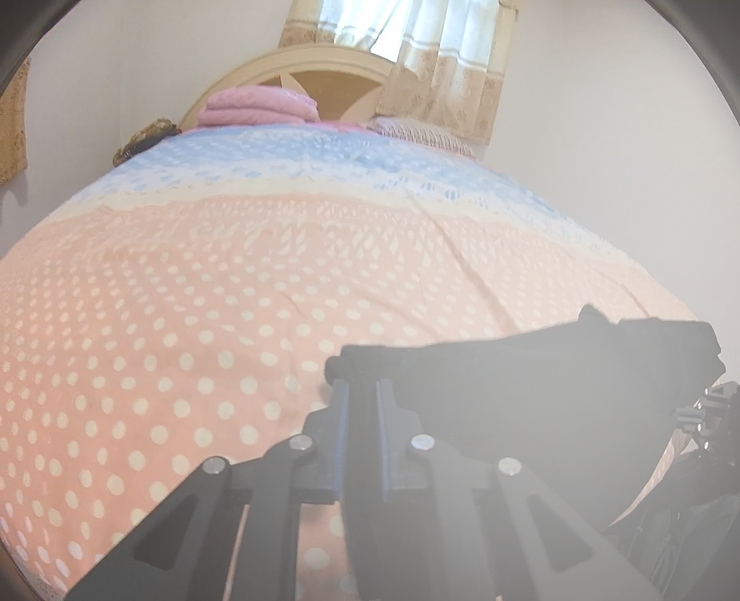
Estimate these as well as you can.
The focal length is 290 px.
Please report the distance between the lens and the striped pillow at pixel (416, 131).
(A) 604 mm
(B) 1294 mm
(B)
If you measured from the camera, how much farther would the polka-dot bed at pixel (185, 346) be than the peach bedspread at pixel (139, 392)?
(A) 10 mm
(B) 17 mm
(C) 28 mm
(C)
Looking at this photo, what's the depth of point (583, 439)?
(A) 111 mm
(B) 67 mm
(A)
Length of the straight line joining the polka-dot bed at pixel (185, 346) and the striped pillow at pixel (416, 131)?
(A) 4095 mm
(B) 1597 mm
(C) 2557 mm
(B)
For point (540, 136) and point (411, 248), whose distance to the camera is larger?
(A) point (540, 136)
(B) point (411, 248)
(A)
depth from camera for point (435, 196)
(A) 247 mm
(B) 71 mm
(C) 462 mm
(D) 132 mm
(C)
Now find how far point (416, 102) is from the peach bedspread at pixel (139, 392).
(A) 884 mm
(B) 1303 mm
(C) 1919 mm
(C)
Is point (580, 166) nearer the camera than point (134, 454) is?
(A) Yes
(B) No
(B)
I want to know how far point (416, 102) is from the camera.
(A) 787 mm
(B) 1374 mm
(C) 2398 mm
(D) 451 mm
(B)
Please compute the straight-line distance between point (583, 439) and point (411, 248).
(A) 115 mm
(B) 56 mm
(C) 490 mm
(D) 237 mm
(D)
